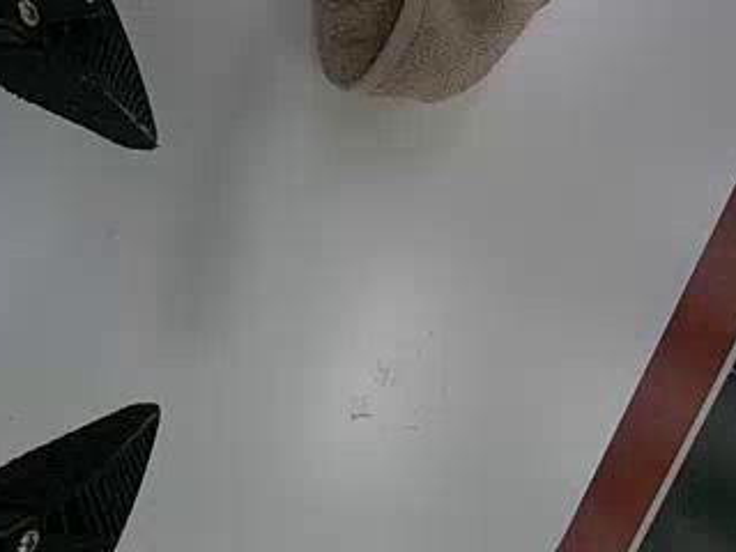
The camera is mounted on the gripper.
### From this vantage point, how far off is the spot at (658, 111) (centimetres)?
Around 40.3 cm.

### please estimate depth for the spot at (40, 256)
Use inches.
The spot at (40, 256) sits about 8.6 in away.

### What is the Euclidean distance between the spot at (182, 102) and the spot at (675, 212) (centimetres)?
I get 42.9 cm.

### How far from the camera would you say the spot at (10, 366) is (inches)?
Maybe 8.9 in.

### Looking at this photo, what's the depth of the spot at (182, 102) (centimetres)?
23.0 cm.

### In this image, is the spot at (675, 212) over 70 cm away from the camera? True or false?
false

